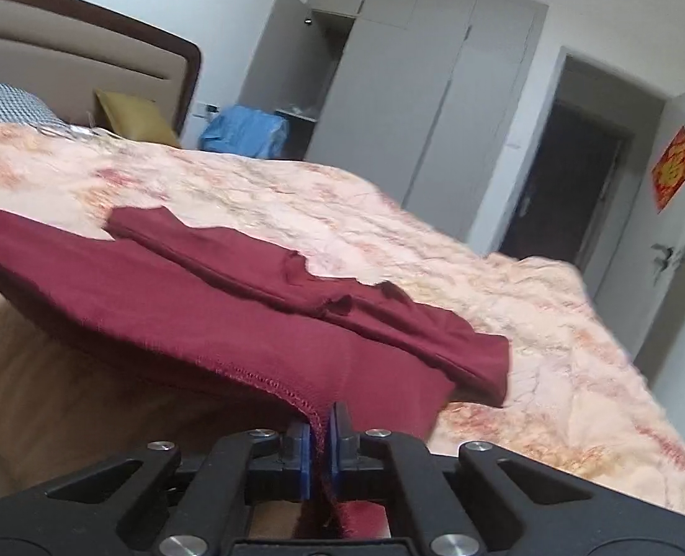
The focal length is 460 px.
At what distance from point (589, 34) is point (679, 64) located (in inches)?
27.23

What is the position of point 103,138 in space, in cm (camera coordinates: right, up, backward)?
(-67.8, 40.9, -116.9)

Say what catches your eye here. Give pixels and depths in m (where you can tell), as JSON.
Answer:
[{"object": "blue cloth", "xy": [247, 129], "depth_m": 2.957}, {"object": "peach floral quilt", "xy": [532, 322]}, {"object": "long strip", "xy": [315, 278]}, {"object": "olive cushion", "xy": [135, 117], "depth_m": 1.895}, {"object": "wooden headboard", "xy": [23, 36], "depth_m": 1.348}]

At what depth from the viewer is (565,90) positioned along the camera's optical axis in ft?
11.987

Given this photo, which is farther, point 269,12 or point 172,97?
point 269,12

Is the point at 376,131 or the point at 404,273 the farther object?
the point at 376,131

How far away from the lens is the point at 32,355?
26.3 cm

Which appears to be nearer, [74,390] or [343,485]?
[343,485]

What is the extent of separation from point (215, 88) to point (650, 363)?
10.704 ft

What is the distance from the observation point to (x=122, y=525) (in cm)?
5.8

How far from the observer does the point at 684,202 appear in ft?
6.410

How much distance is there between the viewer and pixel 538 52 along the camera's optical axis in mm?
2731

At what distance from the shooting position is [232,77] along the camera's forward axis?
2961mm

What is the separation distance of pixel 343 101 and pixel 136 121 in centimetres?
175.6

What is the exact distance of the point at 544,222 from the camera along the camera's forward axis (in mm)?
4268

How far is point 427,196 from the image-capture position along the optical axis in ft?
10.253

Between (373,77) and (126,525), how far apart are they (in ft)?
11.298

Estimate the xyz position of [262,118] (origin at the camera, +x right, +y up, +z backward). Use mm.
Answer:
(-526, 1077, -2984)
